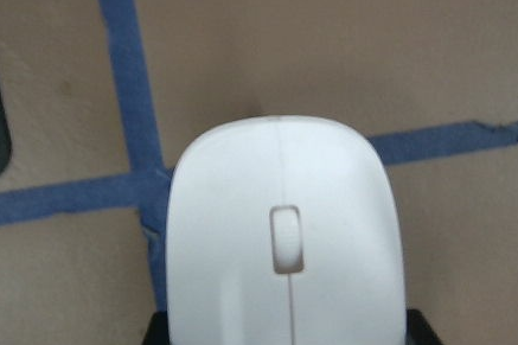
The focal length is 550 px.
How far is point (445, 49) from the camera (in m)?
0.17
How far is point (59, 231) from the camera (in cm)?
16.8
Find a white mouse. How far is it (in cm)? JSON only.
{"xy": [285, 255], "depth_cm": 13.5}
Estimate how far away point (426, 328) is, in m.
0.14
